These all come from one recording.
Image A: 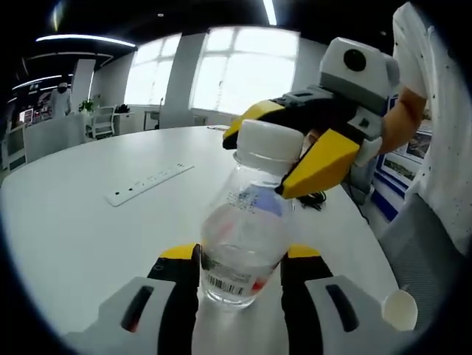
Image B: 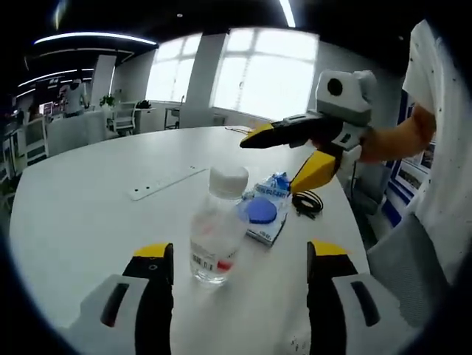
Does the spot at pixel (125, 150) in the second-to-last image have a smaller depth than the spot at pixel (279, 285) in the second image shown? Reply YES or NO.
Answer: NO
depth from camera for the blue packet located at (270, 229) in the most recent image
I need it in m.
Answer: 0.315
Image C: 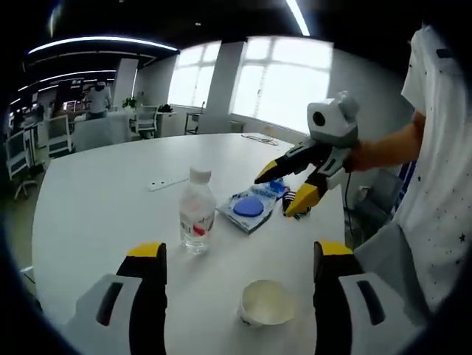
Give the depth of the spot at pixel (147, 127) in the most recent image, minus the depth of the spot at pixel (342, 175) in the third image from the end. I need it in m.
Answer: 2.620
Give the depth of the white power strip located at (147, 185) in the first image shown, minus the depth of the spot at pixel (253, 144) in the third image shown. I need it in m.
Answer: -0.995
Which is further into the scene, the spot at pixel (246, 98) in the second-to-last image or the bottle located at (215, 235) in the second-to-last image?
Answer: spot at pixel (246, 98) in the second-to-last image
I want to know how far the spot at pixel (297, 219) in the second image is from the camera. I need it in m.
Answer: 0.376
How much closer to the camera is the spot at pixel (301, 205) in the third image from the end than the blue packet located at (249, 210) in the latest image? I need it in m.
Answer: 0.065
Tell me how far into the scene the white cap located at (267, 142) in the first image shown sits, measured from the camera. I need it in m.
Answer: 0.067
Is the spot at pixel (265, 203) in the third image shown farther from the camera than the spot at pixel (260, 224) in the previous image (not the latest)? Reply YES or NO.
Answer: YES
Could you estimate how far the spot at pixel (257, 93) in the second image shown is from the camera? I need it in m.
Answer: 2.328
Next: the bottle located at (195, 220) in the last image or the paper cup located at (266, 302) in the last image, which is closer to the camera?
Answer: paper cup
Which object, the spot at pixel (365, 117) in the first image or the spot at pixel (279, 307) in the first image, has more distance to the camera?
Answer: spot at pixel (279, 307) in the first image
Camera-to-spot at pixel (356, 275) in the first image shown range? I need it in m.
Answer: 0.164
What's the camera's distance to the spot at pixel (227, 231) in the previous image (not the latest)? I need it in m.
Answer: 0.130
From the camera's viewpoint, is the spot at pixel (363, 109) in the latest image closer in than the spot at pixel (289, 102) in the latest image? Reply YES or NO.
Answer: YES
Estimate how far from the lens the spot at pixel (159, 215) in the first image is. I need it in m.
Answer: 0.233
